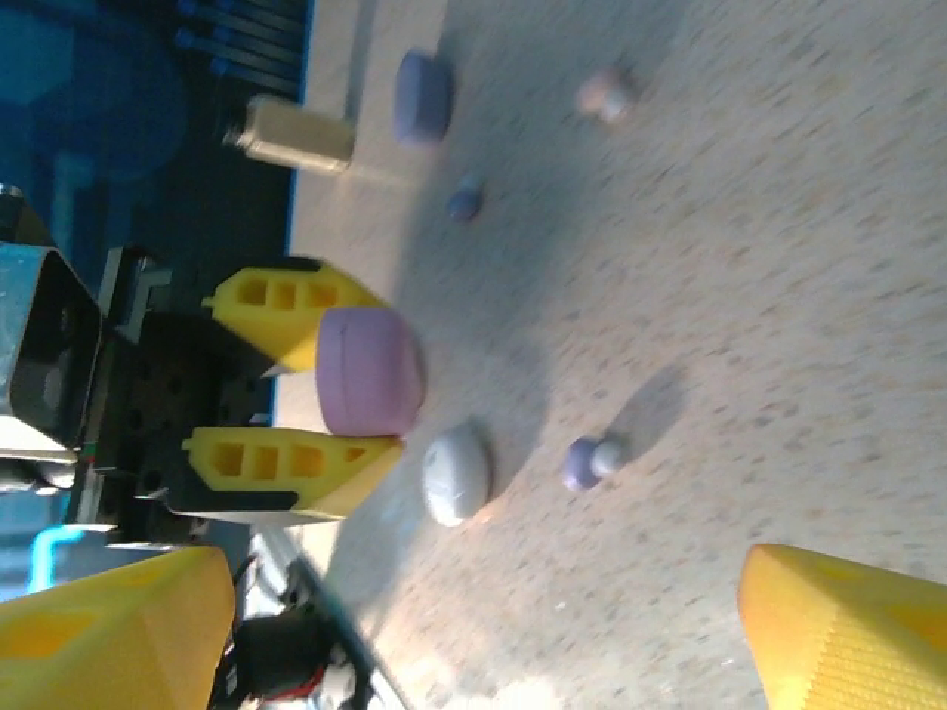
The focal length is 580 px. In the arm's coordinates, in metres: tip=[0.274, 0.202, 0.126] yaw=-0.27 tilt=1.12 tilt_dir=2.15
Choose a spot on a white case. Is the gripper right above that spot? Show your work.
White case: at (456, 474)
Where the gripper would land: (851, 526)
Offset right in the image ≈ -0.177 m
Offset up in the image ≈ 0.013 m
Image right, in the arm's axes = (cos(yaw), sin(yaw)) = (cos(-0.27), sin(-0.27)) = (0.964, -0.267)
Image up, in the arm's axes = (-sin(yaw), cos(yaw)) = (0.267, 0.964)
Move = offset right × image right + offset up × image up = -0.177 × (0.964, -0.267) + 0.013 × (0.267, 0.964) = (-0.167, 0.060) m
Target = tip + move = (0.274, 0.202) + (-0.167, 0.060) = (0.107, 0.262) m
Length of the move = √((-0.167)² + 0.060²) = 0.177 m
Lined up (within 0.02 m)? 0.177 ≥ 0.02, so no
